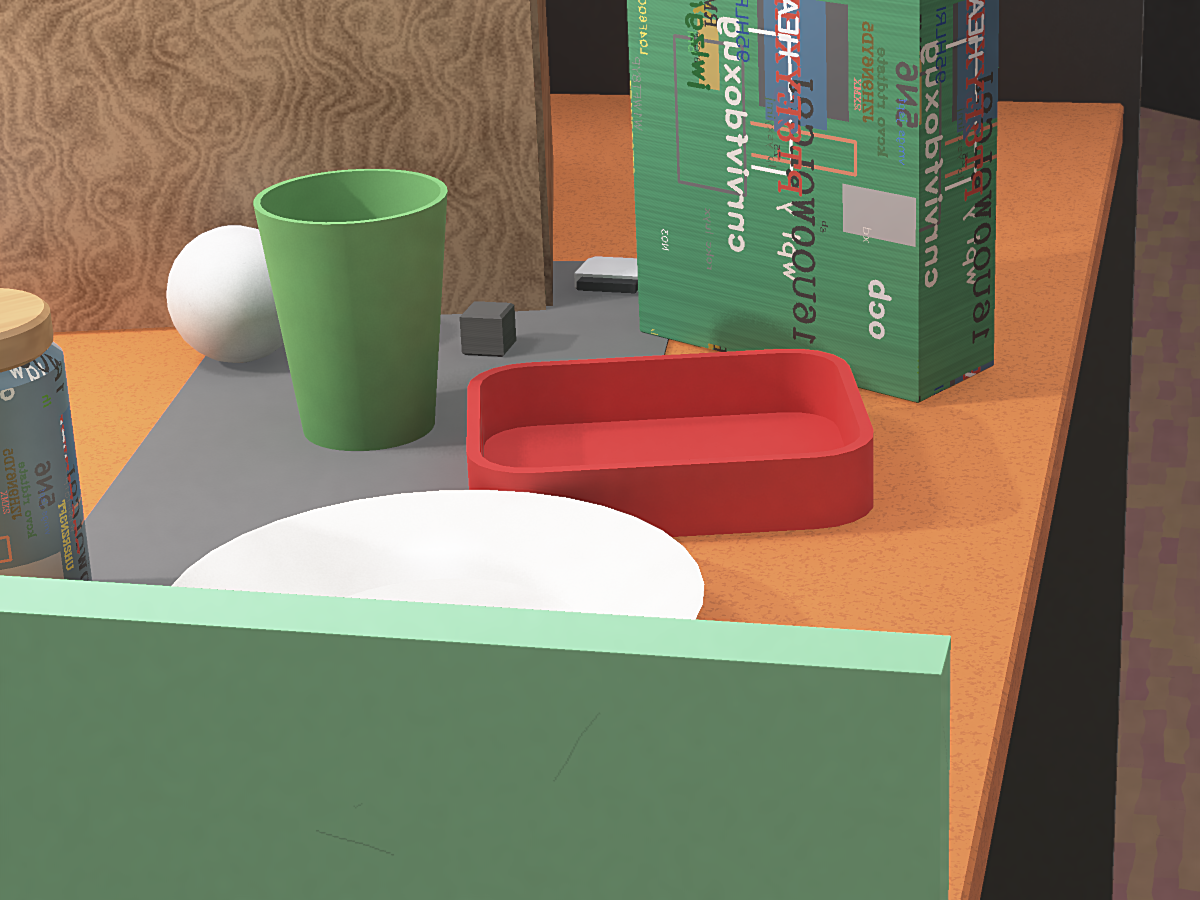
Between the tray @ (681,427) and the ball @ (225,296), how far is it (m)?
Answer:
0.23 meters
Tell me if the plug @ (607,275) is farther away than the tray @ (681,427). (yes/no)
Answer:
yes
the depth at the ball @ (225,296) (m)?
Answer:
1.24 meters
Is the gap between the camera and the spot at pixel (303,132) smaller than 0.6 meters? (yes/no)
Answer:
no
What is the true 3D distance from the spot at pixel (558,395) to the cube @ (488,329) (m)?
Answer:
0.11 meters
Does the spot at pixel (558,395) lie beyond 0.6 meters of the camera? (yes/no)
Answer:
yes
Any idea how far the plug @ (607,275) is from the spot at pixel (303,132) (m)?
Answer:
0.18 meters
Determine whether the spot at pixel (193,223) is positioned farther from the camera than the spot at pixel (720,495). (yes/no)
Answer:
yes
